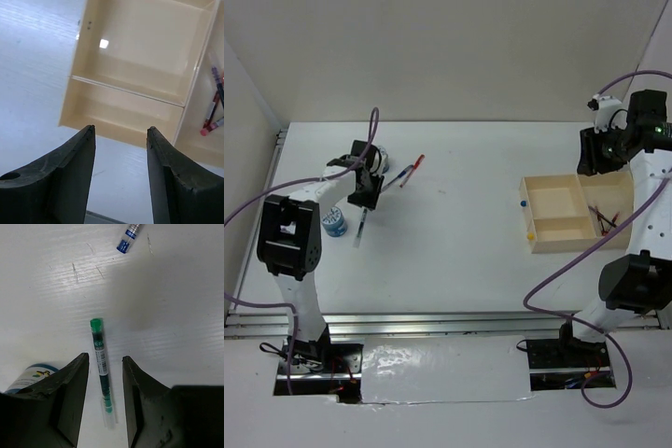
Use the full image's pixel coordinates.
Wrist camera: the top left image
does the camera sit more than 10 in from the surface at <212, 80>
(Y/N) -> Y.
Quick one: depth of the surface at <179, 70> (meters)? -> 0.391 m.
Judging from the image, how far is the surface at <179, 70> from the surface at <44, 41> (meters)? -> 0.224 m.
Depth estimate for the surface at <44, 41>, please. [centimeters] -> 40.9 cm.
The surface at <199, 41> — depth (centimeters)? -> 33.7 cm.
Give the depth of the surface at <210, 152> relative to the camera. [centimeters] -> 40.8 cm.
